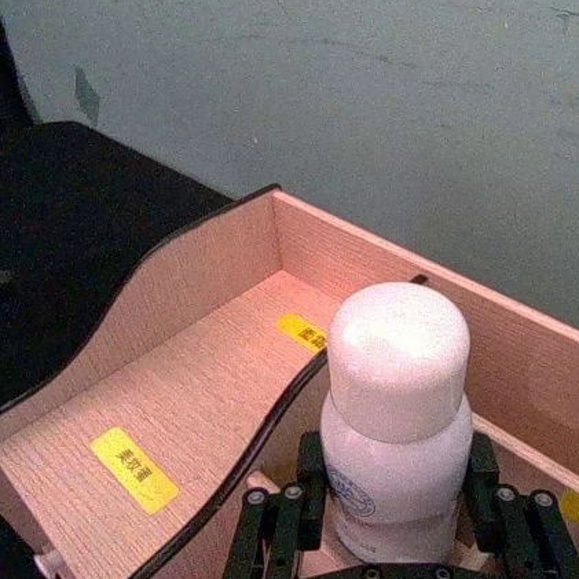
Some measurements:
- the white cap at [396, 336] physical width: 3.2 cm
